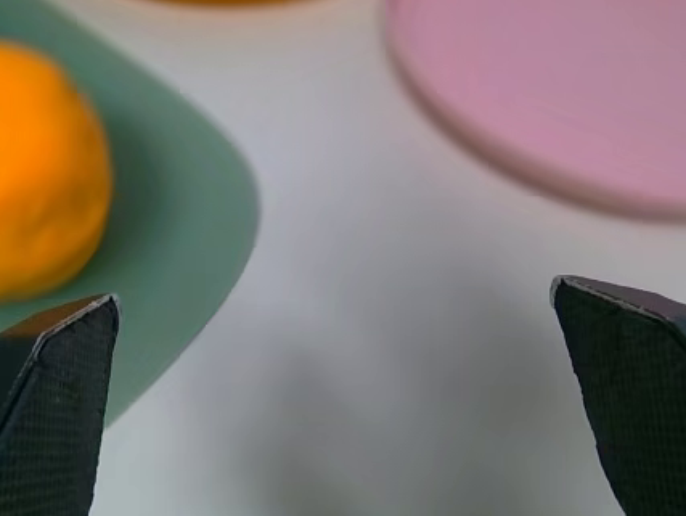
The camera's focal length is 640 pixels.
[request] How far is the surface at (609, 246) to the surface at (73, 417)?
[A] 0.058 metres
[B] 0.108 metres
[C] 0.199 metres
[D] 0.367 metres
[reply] C
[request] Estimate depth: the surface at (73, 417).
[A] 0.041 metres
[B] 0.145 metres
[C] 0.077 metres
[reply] C
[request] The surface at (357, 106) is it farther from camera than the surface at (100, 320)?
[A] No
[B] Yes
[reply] B
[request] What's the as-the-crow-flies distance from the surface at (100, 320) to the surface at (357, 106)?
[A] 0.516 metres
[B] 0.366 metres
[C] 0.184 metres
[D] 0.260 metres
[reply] C
